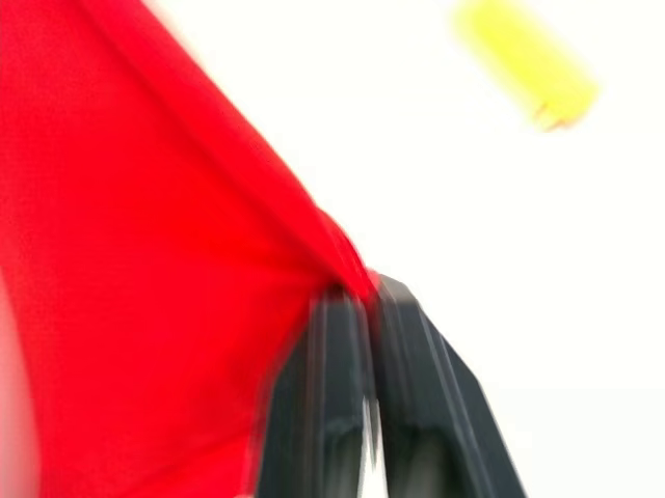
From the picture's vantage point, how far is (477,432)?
0.200 feet

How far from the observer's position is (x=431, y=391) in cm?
6.6

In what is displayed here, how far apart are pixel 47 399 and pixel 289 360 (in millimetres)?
146

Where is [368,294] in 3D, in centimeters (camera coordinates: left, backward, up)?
(-0.7, -8.0, -1.0)

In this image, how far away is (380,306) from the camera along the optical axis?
0.230 ft

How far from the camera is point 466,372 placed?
0.233 ft

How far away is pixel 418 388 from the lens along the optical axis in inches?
2.62

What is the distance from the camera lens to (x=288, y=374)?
63 millimetres

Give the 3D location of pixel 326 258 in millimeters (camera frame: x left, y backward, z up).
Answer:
(1, -81, -3)

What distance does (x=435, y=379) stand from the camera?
67mm

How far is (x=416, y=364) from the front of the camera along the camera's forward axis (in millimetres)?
65

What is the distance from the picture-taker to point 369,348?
0.227 ft

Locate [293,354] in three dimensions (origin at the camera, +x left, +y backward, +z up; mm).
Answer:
(6, -66, -18)
